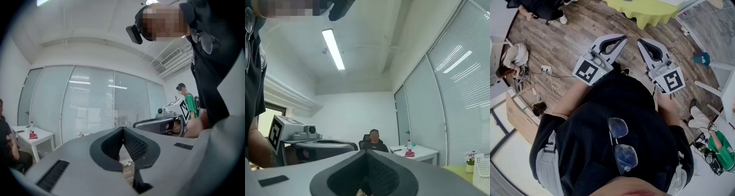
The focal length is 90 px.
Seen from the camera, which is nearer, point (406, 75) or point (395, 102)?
point (406, 75)

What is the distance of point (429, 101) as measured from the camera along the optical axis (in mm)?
1343

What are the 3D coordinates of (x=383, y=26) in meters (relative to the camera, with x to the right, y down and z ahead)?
(0.403, -1.802, 1.934)

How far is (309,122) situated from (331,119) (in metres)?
0.907

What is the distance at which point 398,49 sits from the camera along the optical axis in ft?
8.052

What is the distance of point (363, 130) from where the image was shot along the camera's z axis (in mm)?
2842

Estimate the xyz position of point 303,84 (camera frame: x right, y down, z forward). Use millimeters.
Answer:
(-2132, -471, 2580)

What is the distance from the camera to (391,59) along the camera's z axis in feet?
10.068

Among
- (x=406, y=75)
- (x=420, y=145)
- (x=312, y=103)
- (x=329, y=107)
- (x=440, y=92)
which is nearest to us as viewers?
(x=440, y=92)

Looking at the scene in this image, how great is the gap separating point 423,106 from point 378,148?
1196mm

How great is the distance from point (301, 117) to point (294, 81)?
117.7cm

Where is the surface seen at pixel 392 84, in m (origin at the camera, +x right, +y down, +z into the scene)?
(0.938, -0.488, 3.242)

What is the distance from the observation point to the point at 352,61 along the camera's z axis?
293.0 cm

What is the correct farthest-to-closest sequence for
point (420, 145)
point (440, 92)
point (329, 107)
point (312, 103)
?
point (329, 107), point (312, 103), point (420, 145), point (440, 92)

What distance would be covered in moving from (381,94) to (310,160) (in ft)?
10.495

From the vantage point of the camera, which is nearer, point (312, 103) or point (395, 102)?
point (312, 103)

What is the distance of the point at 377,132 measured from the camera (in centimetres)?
181.3

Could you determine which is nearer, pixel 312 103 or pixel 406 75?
pixel 406 75

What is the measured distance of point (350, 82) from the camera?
3420 mm

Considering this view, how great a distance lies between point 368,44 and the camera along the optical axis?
240.0cm

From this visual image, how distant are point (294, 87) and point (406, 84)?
315.2 centimetres

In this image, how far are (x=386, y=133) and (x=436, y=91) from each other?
2139 millimetres

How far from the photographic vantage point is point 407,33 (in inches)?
71.10
